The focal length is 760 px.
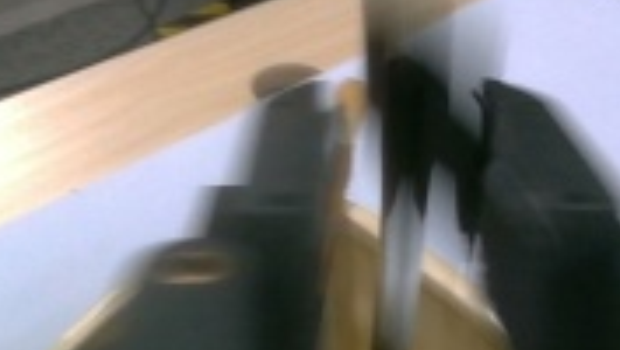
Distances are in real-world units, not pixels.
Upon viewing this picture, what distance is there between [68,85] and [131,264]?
0.513 feet

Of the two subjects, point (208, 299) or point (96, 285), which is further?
point (96, 285)

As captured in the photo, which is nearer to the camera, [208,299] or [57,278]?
[208,299]

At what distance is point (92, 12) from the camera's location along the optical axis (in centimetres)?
167.3

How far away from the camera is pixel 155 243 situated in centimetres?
30.3

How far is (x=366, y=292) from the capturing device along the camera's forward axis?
0.601 ft

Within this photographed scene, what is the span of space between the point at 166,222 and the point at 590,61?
0.279 meters

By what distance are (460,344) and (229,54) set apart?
0.312m

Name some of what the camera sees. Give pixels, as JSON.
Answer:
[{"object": "thin dark stick", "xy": [390, 218]}]

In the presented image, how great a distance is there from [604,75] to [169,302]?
0.417 m

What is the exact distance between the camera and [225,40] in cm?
46.0

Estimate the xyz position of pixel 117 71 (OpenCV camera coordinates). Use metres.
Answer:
(-0.108, -0.058, 0.423)

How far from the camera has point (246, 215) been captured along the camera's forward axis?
3.20 inches

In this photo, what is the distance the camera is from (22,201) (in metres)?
0.337

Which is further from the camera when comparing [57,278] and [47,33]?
[47,33]

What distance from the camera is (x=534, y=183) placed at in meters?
0.084

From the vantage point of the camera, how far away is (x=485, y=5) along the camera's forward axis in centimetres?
48.8

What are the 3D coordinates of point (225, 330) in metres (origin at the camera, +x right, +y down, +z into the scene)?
(-0.007, 0.013, 0.065)
